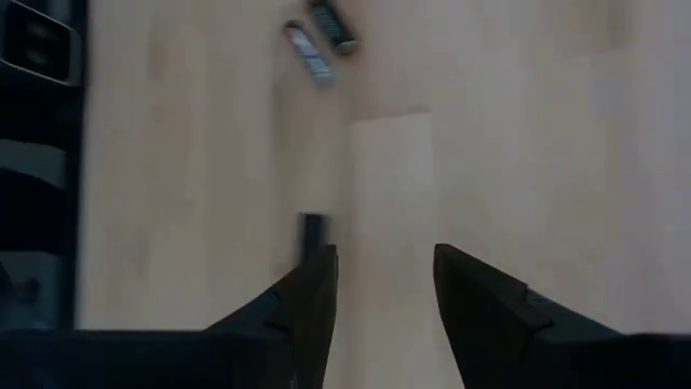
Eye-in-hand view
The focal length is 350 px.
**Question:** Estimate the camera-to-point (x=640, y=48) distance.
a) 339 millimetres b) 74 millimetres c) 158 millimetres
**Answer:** c)

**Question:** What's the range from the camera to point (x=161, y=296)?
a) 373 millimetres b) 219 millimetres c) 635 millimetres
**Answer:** b)

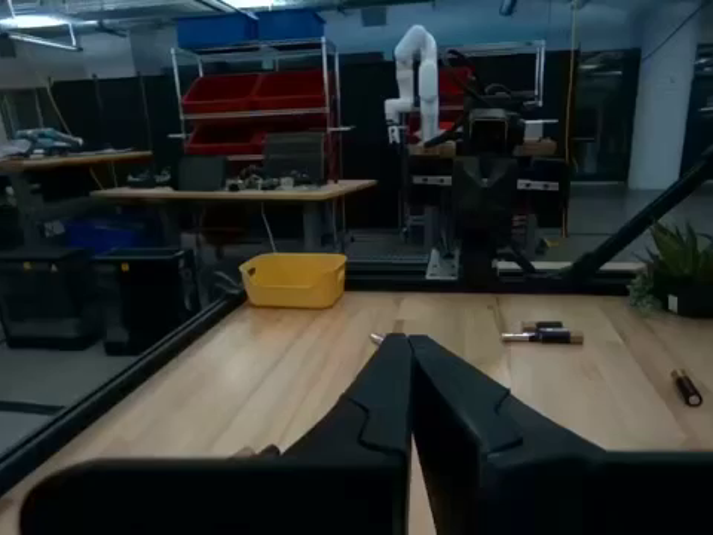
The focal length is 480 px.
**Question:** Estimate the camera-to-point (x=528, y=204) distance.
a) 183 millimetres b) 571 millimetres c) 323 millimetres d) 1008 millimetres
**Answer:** b)

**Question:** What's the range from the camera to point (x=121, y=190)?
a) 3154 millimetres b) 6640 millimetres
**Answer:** a)

